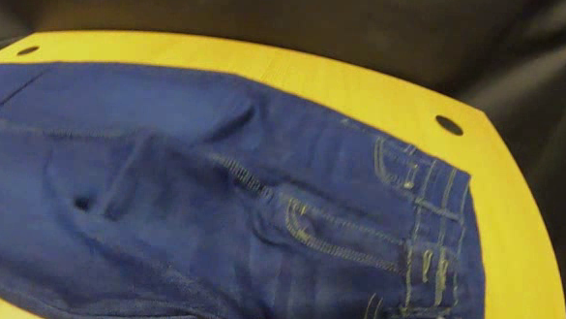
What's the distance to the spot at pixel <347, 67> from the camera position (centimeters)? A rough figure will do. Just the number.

62

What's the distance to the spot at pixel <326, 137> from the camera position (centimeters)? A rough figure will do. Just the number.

35

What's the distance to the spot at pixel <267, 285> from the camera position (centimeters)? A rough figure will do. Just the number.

19

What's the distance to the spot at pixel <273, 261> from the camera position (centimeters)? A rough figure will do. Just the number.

21

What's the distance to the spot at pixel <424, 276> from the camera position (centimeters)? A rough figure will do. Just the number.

22

